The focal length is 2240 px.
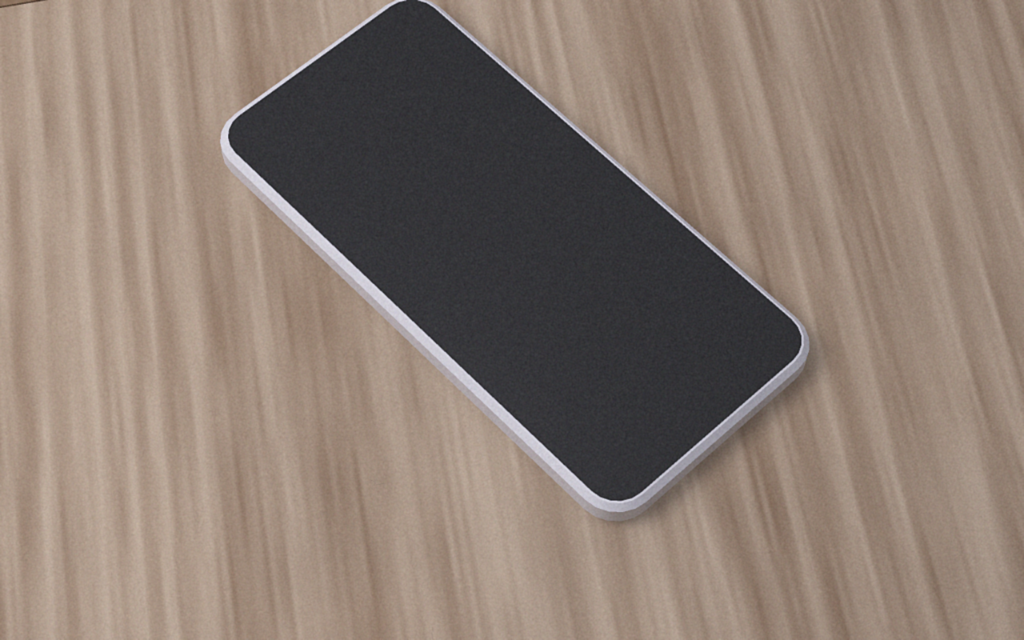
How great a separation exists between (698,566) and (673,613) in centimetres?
1.3

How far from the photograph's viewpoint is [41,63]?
0.580 meters

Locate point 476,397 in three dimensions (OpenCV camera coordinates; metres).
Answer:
(-0.008, 0.018, 0.527)

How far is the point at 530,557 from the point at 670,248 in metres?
0.086

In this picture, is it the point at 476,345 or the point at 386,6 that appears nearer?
the point at 476,345

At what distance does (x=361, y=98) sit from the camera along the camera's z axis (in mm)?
566

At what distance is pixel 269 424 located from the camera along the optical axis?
1.736 feet

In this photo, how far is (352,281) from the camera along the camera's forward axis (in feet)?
1.783

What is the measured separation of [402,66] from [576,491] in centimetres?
12.6

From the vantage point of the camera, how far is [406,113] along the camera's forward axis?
1.852 ft

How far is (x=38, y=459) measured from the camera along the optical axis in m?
0.523

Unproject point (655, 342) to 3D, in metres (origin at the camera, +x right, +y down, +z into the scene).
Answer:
(0.034, 0.005, 0.533)

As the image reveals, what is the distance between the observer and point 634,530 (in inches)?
20.35

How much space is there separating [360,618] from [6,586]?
81mm

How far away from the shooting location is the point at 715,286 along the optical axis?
541mm

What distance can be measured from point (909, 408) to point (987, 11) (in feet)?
0.404

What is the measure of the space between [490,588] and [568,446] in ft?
0.124

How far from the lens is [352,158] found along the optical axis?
1.828ft

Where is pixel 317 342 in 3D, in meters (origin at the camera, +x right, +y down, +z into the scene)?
(-0.047, 0.005, 0.540)

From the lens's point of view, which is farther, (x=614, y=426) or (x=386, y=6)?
(x=386, y=6)
